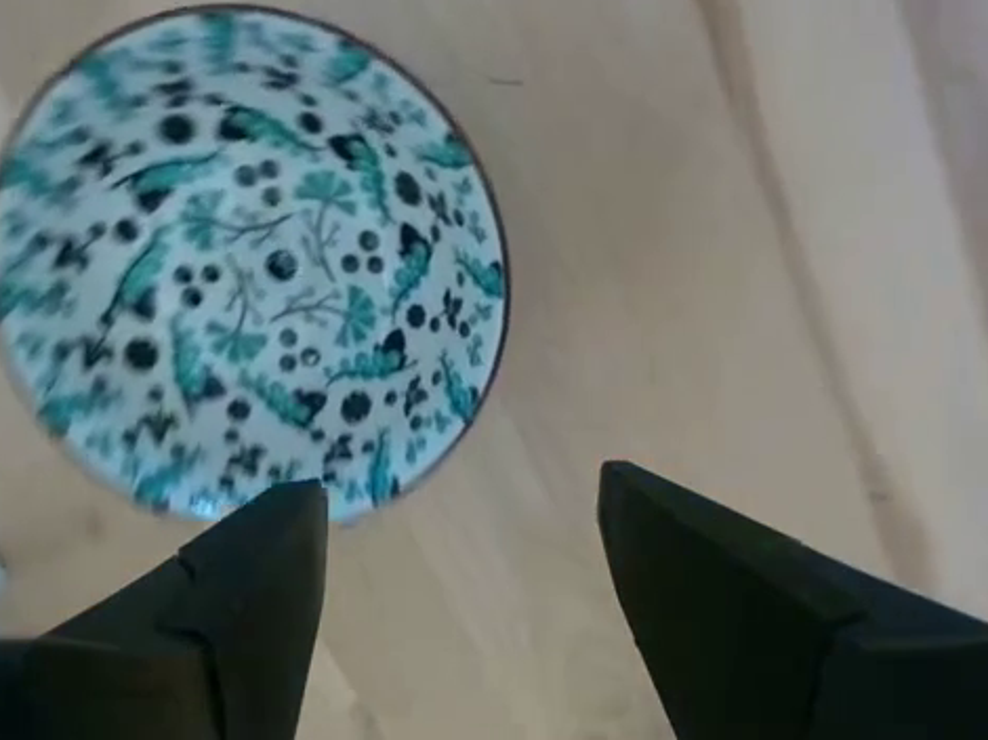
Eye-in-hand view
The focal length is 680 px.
Question: Estimate the distance between the fingertips and the speckled bowl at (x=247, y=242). In millimeters, please.
Answer: 130 millimetres

